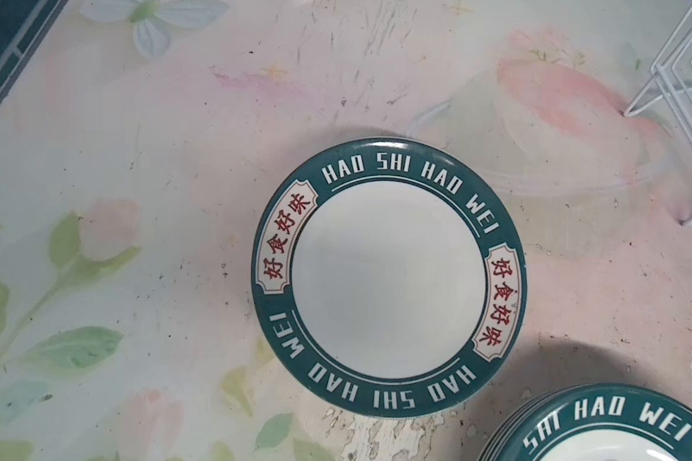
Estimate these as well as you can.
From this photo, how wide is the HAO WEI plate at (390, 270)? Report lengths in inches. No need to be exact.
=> 7 in
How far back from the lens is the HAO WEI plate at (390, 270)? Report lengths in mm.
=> 283 mm
